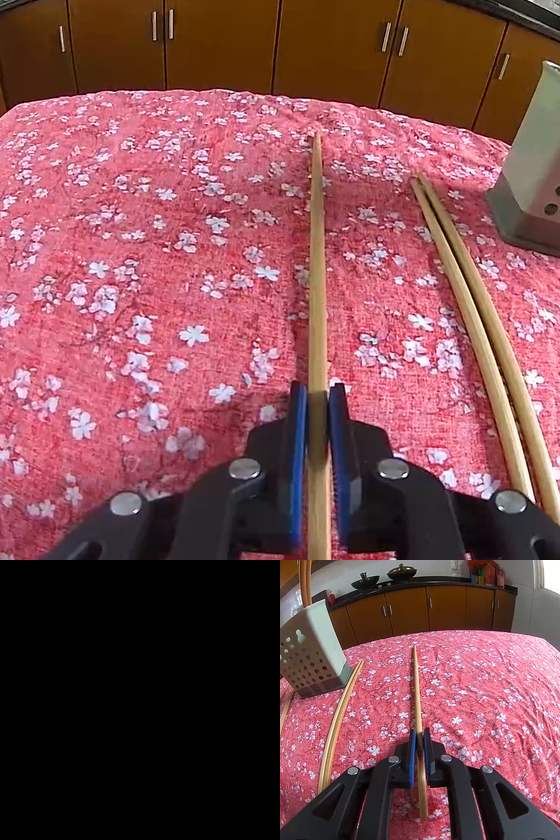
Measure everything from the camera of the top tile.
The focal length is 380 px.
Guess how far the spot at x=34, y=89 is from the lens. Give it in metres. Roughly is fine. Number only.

1.16

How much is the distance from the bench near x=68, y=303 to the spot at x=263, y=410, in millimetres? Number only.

97

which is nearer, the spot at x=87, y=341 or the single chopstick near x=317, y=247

spot at x=87, y=341

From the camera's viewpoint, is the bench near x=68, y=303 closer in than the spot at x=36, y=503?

no

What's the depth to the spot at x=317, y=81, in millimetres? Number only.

1176

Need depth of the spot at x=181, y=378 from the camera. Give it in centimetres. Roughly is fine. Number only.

13

